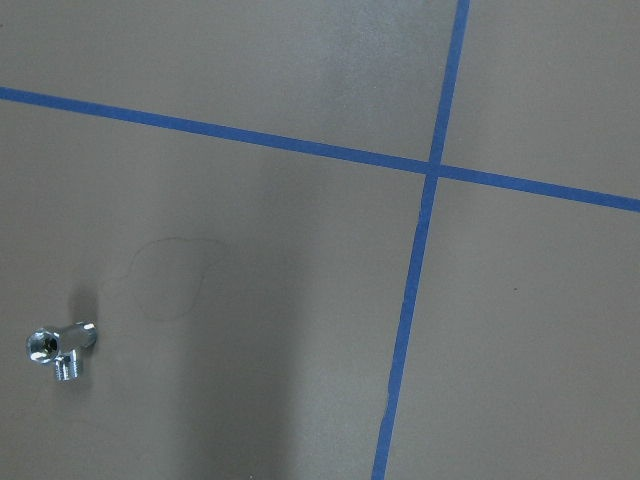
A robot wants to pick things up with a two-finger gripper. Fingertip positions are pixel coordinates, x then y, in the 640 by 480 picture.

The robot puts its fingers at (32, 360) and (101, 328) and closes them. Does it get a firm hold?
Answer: Yes

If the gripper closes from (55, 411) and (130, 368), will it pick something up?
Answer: No

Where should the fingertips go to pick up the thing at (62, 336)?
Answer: [[31, 373], [104, 325]]

